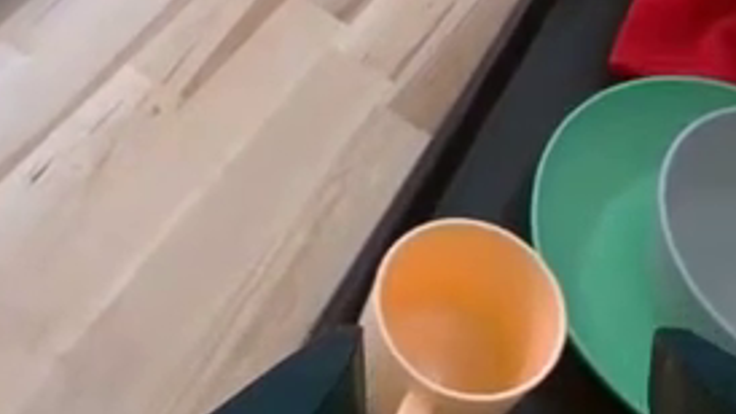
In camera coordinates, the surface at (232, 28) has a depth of 21.8 inches.
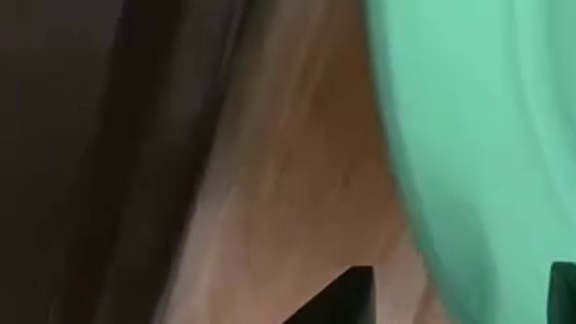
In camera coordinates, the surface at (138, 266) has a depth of 4.9 inches.
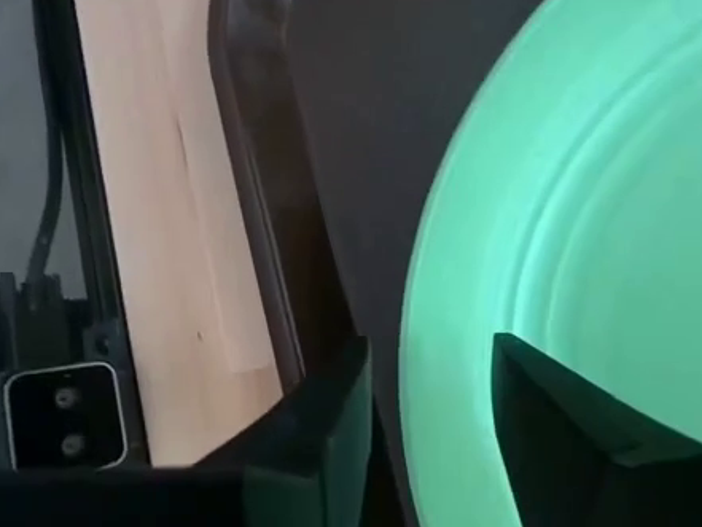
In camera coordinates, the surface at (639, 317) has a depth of 5.4 inches.
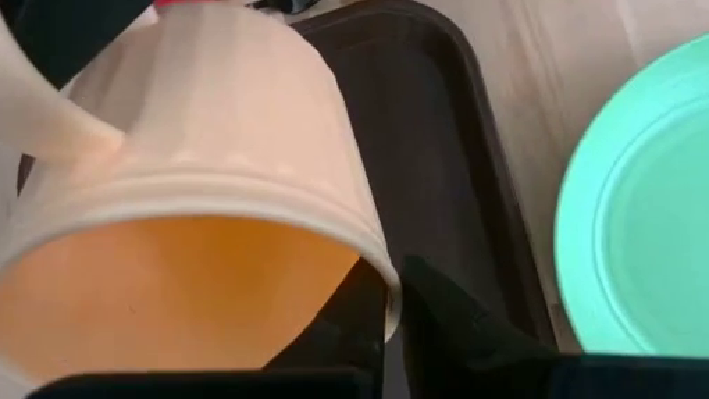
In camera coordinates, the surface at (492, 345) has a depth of 2.5 inches.
